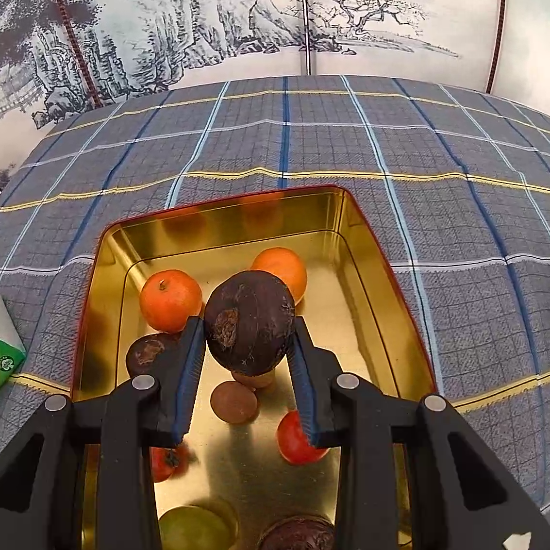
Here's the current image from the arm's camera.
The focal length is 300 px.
Answer down or up: on screen, which way is the dark brown wrinkled round fruit seen at (249,312) from the red fruit seen at (295,448)? up
I need to know whether the dark brown wrinkled round fruit seen at (249,312) is too wide for fingers that open to 20 mm. Is it? yes
